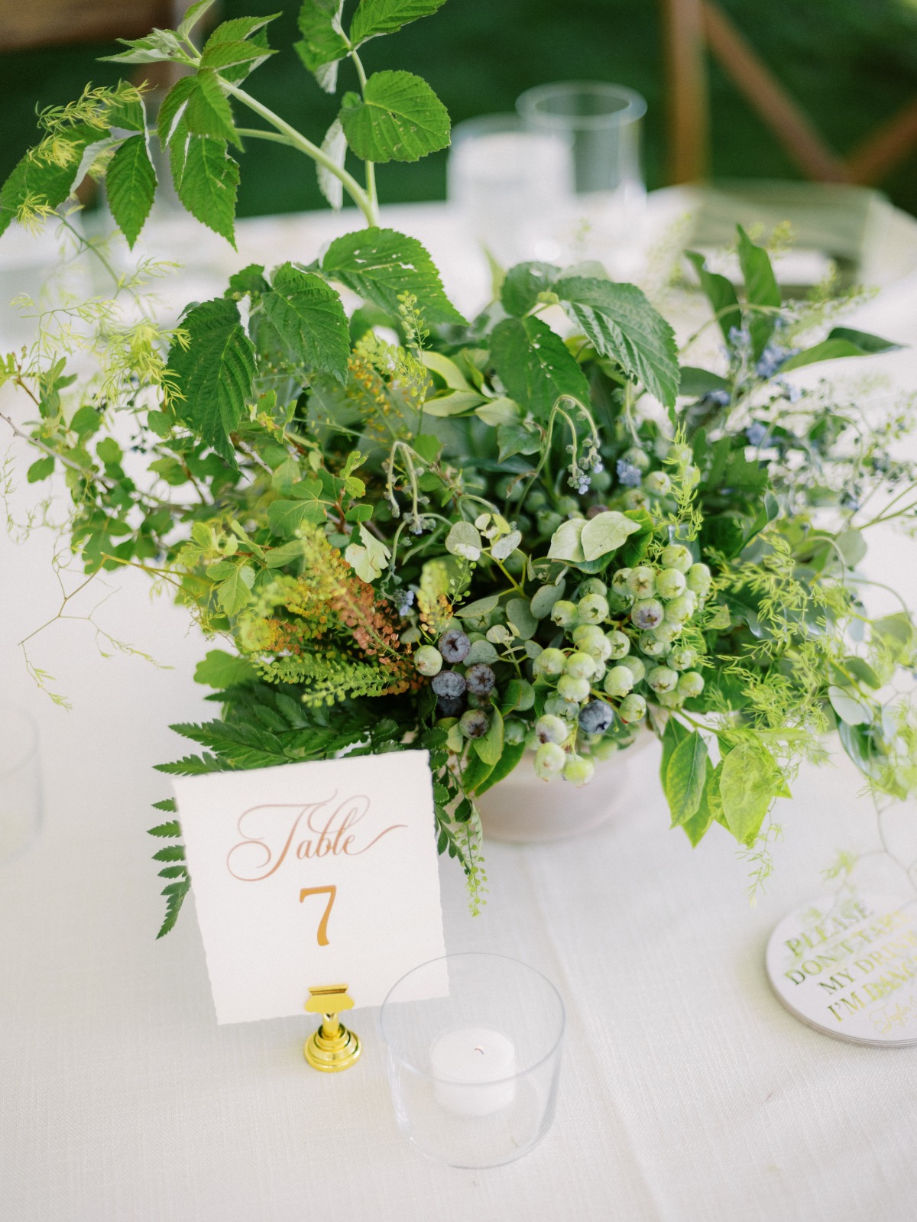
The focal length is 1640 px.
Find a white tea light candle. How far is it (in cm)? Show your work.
Position in the image: (474, 1071)
Edge pixels: (466, 1026), (481, 1115)
Size in the image = √((481 − 466)² + (1115 − 1026)²) = 90 px
Real size ≈ 3.9 cm
Depth = focal length × real size ÷ size in the image = 1640 × 3.9 ÷ 90 = 71.1 cm
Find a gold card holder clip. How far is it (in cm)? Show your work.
Position in the image: (330, 1030)
Edge pixels: (328, 985), (333, 1072)
Size in the image = √((333 − 328)² + (1072 − 985)²) = 87 px
Real size ≈ 4.0 cm
Depth = focal length × real size ÷ size in the image = 1640 × 4.0 ÷ 87 = 75.4 cm
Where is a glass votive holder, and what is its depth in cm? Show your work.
Position in the image: (474, 1058)
Edge pixels: (472, 954), (474, 1166)
Size in the image = √((474 − 472)² + (1166 − 954)²) = 212 px
Real size ≈ 9.5 cm
Depth = focal length × real size ÷ size in the image = 1640 × 9.5 ÷ 212 = 73.5 cm
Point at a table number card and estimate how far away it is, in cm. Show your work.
Position in the image: (313, 880)
Edge pixels: (208, 961), (431, 785)
Size in the image = √((431 − 208)² + (961 − 785)²) = 284 px
Real size ≈ 12.7 cm
Depth = focal length × real size ÷ size in the image = 1640 × 12.7 ÷ 284 = 73.3 cm
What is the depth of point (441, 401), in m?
0.777
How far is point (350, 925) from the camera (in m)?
0.746
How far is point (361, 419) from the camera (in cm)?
79.3
